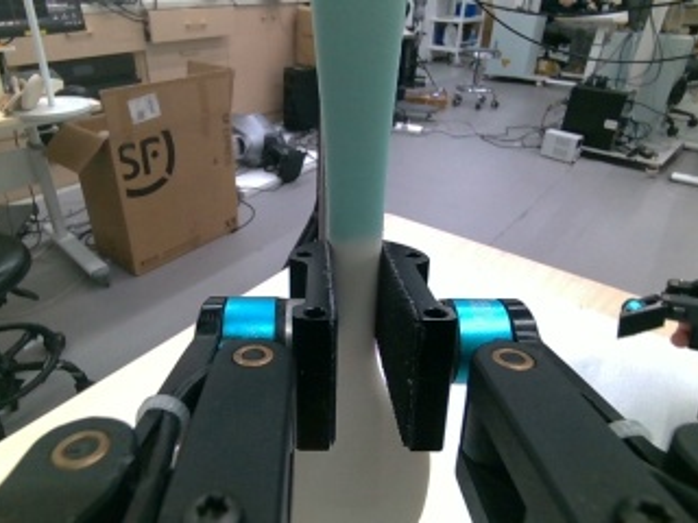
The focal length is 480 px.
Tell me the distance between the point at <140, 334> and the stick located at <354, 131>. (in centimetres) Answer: 155.8cm.
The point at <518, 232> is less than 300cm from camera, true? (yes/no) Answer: Yes.
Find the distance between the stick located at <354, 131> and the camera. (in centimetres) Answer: 9.1cm.
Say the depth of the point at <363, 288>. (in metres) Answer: 0.106m.
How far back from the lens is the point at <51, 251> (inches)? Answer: 73.2in.
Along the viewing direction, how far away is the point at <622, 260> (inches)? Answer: 81.7in.
